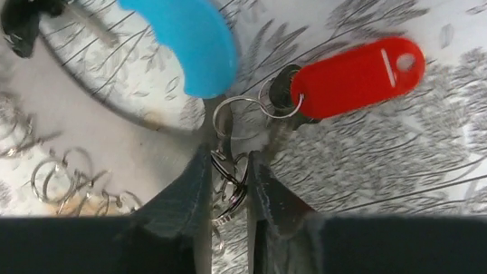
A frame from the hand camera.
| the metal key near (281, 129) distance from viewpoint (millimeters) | 150 |
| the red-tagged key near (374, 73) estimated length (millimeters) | 48 |
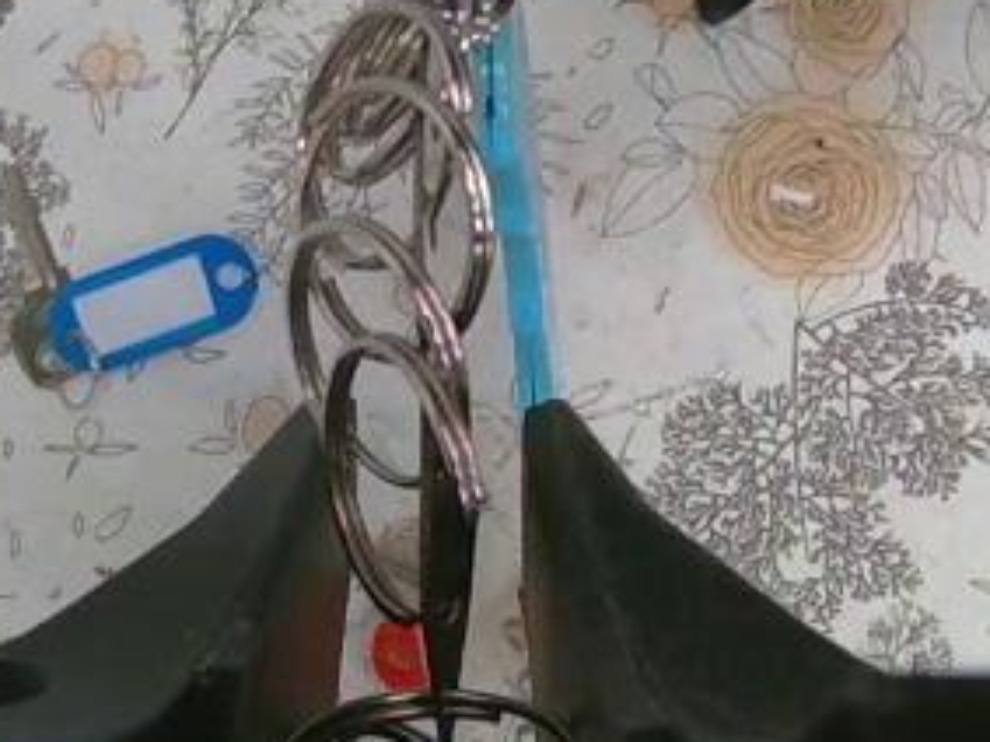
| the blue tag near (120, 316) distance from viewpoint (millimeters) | 306 |
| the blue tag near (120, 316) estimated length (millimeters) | 49 |
